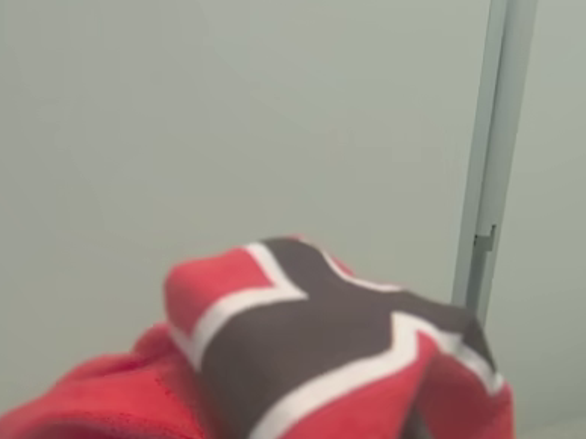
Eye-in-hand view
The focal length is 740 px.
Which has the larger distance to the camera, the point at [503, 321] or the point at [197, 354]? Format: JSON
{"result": "point at [503, 321]"}
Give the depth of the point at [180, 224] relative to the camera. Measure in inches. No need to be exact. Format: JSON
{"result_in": 29}
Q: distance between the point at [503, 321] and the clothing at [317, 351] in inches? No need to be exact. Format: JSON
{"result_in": 38}
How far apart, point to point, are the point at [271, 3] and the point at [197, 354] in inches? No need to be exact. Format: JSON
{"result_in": 27}
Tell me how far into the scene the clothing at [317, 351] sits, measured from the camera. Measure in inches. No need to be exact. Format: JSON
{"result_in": 3}
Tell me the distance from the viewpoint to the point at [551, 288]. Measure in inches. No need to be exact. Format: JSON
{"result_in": 40}
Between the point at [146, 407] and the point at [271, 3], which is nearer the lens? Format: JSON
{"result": "point at [146, 407]"}
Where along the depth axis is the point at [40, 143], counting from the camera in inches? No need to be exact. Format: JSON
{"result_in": 26}
